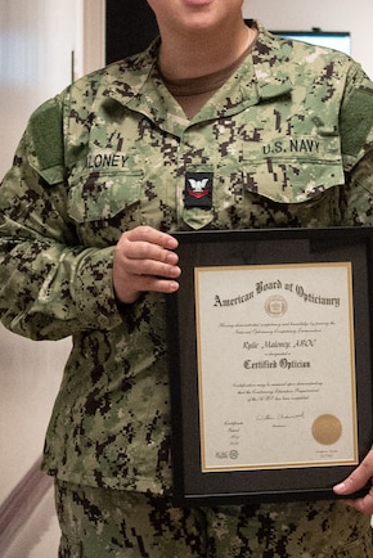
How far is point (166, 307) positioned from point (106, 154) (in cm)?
25

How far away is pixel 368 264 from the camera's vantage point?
8.16 ft

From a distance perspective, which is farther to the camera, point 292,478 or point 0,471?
point 0,471

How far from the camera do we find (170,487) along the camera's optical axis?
2.49 meters

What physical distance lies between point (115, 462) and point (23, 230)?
0.37m

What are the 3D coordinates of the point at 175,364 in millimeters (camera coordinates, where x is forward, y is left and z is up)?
(2455, 15, -114)

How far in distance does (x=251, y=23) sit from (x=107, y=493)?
724mm

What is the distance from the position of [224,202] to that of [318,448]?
0.36 m

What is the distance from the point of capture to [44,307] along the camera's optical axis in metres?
2.54

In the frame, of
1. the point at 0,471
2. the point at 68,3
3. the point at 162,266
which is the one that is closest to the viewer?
the point at 162,266

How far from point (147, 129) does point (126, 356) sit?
317mm

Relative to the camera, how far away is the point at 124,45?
12.3m

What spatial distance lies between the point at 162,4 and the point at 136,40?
9836 millimetres

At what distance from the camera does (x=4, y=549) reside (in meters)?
6.60

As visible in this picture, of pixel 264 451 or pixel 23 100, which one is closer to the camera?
pixel 264 451

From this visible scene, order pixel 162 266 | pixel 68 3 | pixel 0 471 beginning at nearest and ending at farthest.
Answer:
pixel 162 266
pixel 0 471
pixel 68 3

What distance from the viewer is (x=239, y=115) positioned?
2550 millimetres

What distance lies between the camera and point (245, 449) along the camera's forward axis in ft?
8.07

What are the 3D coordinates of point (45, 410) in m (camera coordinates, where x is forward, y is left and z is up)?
(8.28, 0.64, -0.60)

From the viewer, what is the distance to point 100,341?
259 centimetres

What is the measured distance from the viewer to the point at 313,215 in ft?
8.35

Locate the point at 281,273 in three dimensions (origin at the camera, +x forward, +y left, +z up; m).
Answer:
(2.47, -0.13, 0.01)

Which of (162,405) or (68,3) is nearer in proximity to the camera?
(162,405)
